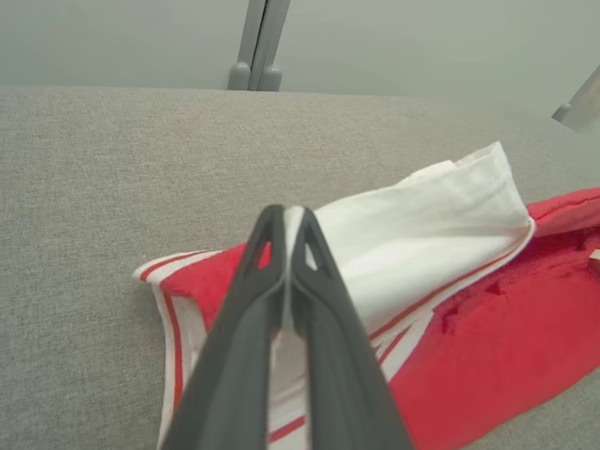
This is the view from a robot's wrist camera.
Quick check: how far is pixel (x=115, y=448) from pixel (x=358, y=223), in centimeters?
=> 13.8 centimeters.
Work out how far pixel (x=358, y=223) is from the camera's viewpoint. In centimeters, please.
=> 13.2 centimeters.
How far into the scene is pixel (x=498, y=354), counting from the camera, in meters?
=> 0.259 meters.
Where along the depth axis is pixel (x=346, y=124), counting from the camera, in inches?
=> 16.2 inches.
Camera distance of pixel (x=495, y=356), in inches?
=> 10.1 inches.
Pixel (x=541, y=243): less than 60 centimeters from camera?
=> Yes.
